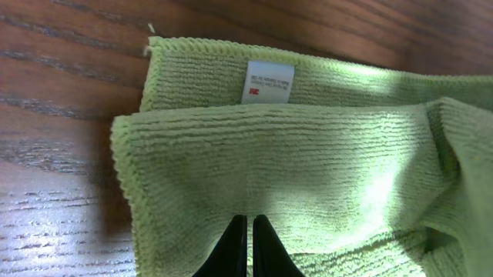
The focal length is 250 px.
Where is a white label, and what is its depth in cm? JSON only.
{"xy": [269, 81], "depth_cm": 9.9}
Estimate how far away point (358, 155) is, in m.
0.102
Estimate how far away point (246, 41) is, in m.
0.100
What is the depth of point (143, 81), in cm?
8.8
